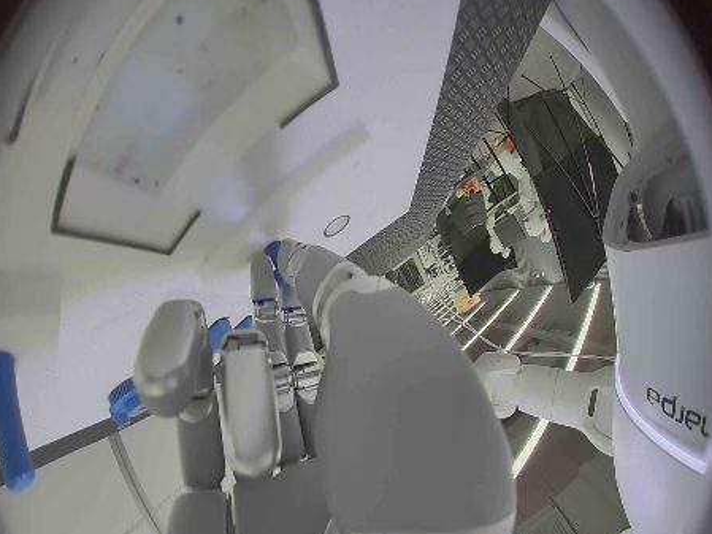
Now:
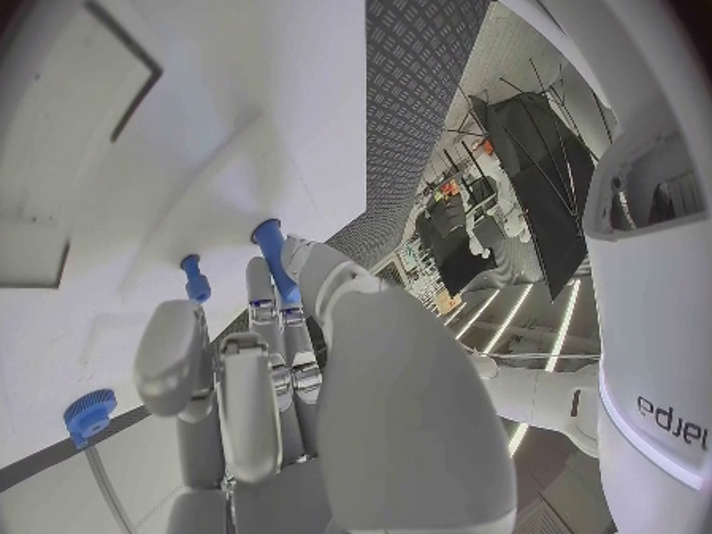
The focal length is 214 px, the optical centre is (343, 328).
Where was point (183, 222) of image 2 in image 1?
[272, 212]
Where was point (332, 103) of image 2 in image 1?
[405, 122]
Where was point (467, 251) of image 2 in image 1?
[487, 249]
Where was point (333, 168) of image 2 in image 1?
[393, 175]
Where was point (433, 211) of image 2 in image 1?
[454, 208]
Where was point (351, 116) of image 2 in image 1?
[415, 132]
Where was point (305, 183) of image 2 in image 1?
[370, 186]
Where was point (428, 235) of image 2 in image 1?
[449, 232]
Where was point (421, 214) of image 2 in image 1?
[441, 211]
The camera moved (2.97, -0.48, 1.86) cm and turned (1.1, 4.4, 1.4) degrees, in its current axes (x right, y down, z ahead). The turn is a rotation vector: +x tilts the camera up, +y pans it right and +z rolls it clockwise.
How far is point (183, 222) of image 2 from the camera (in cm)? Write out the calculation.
Same point in image 1: (272, 212)
Lens distortion: too large to triangulate
Depth ≈ 7.8 cm
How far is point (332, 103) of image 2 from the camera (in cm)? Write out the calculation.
Same point in image 1: (405, 122)
Lens distortion: too large to triangulate
Depth ≈ 7.9 cm
